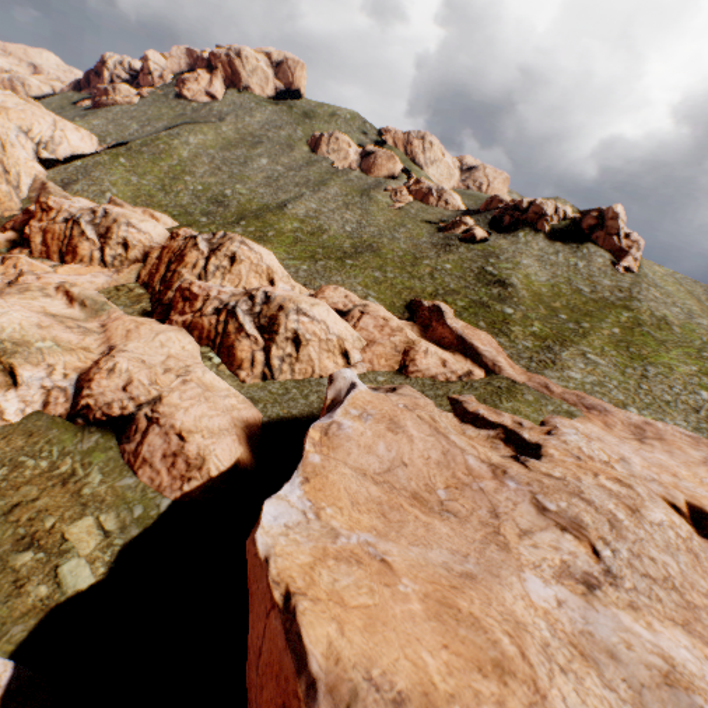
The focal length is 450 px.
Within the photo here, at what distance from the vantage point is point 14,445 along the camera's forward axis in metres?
28.3

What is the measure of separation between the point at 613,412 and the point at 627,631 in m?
25.2

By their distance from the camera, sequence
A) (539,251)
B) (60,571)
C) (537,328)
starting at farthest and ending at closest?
(539,251), (537,328), (60,571)

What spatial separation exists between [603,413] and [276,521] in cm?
3150

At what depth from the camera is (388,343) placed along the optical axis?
43.1 metres

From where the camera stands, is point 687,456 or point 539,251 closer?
point 687,456

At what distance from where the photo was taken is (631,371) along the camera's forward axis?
4535 cm

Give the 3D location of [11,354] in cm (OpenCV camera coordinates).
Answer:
(-2480, 3, 3176)

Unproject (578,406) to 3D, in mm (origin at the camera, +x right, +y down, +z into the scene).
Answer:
(18861, 4358, 38446)

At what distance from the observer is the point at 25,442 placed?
28.6m

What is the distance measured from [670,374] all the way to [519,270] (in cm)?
2474

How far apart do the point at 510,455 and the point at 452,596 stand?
44.6ft

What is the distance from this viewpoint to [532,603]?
1596cm

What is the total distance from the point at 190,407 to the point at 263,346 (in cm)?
1016

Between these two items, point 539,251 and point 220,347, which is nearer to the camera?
point 220,347

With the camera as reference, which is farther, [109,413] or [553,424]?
[553,424]

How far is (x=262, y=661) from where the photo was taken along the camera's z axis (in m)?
12.4

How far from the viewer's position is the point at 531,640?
13695 mm

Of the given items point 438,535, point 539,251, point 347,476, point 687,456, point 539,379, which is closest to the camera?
point 438,535

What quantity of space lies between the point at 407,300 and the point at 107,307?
34230mm

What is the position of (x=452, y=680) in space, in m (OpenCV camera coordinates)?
(2.46, 8.18, 11.63)

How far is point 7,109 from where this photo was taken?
6991 centimetres

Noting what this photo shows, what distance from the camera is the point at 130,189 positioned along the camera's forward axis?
249 feet
